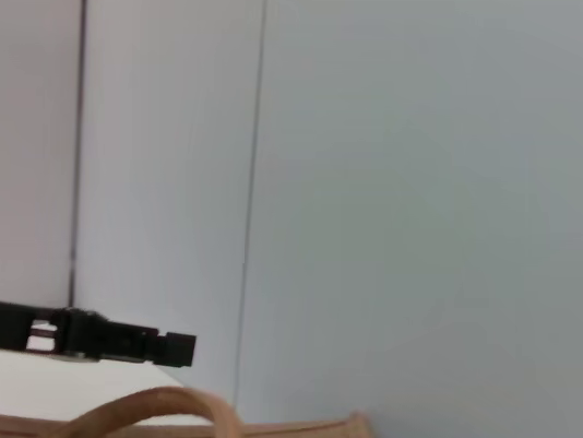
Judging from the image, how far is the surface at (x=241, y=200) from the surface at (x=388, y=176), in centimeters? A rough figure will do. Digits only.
19

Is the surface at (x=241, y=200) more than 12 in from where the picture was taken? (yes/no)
yes

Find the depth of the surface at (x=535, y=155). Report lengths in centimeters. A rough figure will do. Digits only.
36

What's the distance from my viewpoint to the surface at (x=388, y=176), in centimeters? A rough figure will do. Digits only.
45

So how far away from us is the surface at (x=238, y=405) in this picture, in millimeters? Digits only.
643

